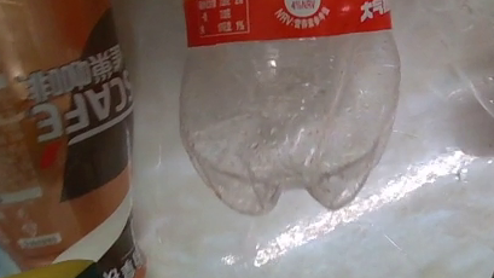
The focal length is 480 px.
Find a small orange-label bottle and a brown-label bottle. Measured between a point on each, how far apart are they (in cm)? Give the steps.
Small orange-label bottle: at (282, 33), depth ≈ 11.0 cm
Brown-label bottle: at (23, 98), depth ≈ 11.4 cm
Difference across the image ≈ 6.5 cm
Depth difference = 11.4 − 11.0 = 0.4 cm
Straight-line distance = √(difference across the image² + depth difference²) = √(6.5² + 0.4²) = 6.5 cm
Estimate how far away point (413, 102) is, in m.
0.175
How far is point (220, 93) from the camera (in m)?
0.123
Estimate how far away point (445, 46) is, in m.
0.171
